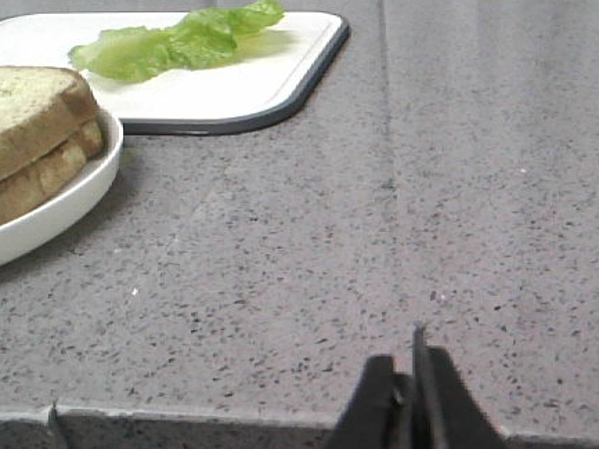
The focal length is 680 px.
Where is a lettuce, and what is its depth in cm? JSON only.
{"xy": [129, 54], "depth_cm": 44.3}
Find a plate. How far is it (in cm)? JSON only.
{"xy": [11, 241], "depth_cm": 26.7}
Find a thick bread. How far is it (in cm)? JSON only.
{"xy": [18, 111], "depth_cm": 30.8}
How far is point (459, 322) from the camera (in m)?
0.23
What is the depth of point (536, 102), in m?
0.41
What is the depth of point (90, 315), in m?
0.24
